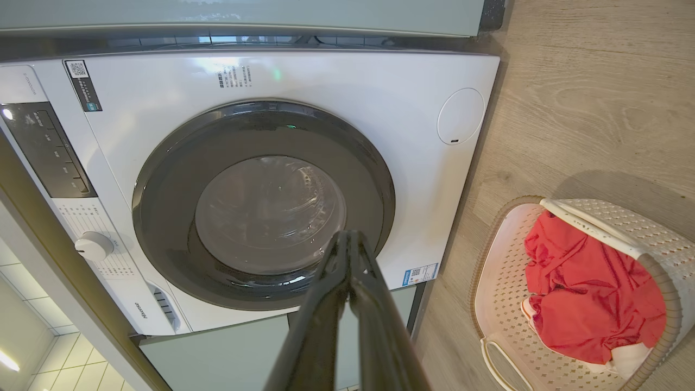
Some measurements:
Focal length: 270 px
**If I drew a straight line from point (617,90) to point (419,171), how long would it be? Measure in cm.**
Approx. 33.1 cm.

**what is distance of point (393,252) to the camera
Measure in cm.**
Approx. 69.1 cm.

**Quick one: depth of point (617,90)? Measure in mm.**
Approx. 354 mm.

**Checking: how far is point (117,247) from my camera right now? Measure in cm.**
Approx. 48.3 cm.

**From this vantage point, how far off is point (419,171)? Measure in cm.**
Approx. 58.0 cm.

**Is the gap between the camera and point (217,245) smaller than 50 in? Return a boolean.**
True

